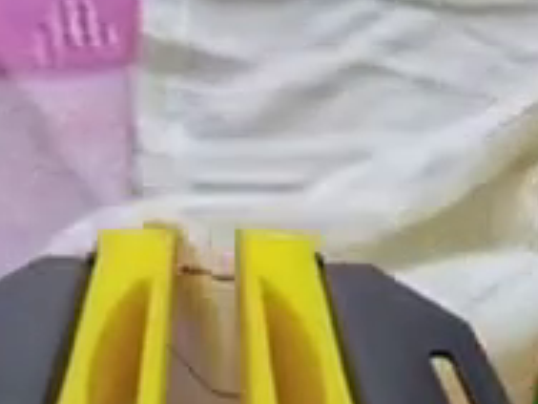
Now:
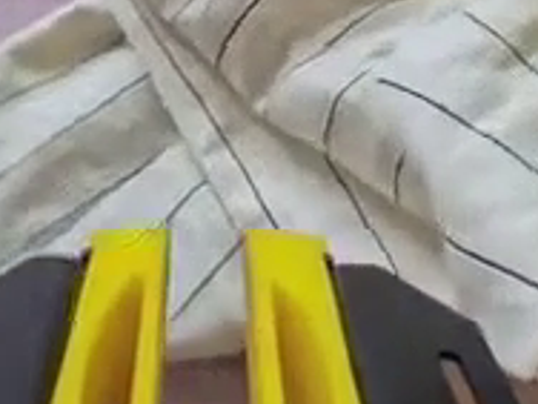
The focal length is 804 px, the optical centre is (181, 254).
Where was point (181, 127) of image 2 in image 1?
hidden
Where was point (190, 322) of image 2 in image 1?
out of view
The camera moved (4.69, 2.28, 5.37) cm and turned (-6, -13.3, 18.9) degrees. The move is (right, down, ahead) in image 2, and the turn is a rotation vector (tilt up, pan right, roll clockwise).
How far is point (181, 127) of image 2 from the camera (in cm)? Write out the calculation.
Match in image 1: hidden, so can't triangulate
Depth ≈ 26.5 cm
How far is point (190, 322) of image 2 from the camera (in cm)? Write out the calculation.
Match in image 1: out of view, so can't triangulate
Depth ≈ 25.5 cm
